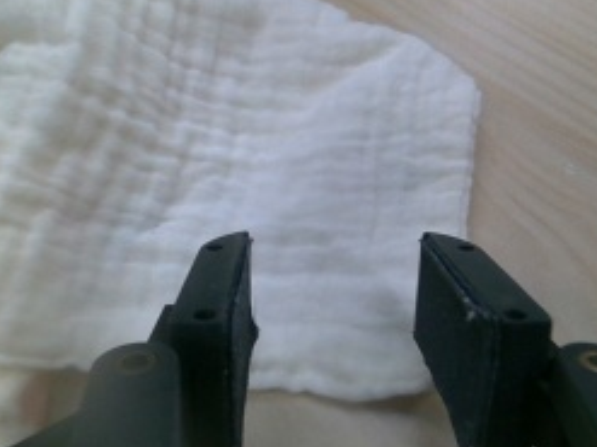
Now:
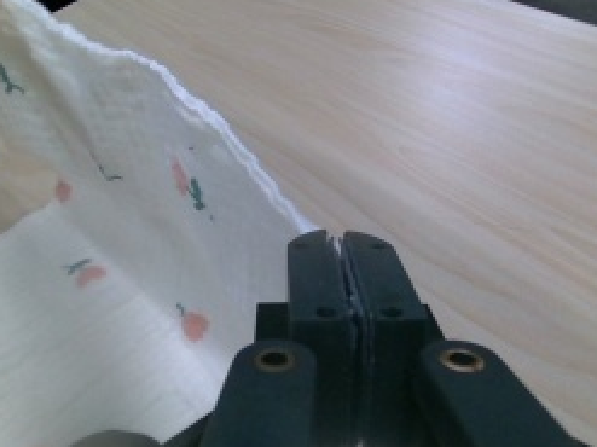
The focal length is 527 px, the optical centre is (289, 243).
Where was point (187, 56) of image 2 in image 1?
out of view
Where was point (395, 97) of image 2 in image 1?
out of view
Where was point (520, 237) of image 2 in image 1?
out of view
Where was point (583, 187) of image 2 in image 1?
out of view
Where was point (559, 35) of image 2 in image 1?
out of view
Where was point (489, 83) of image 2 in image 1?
out of view
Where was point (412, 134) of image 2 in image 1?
out of view
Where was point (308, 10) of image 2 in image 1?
out of view
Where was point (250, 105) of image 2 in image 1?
out of view
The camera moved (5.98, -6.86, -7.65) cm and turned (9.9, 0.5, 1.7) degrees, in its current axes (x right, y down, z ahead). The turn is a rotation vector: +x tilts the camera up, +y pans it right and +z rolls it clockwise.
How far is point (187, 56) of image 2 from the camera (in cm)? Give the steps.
Same point in image 1: out of view, so can't triangulate
Depth ≈ 42.9 cm
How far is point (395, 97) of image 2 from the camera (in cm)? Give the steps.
Same point in image 1: out of view, so can't triangulate
Depth ≈ 34.8 cm
